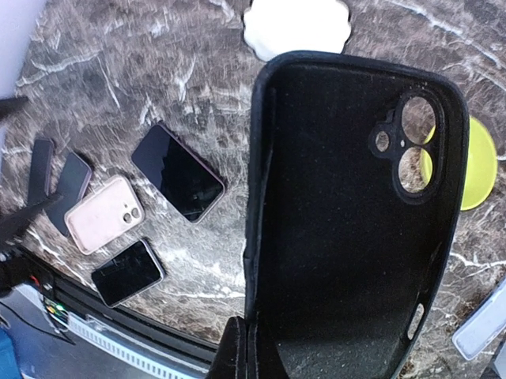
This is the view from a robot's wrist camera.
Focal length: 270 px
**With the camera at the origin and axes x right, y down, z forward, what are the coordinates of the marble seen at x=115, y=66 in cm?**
(-21.8, -20.7, 38.6)

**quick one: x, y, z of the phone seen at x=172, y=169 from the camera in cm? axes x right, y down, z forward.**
(-9.9, -2.8, 35.8)

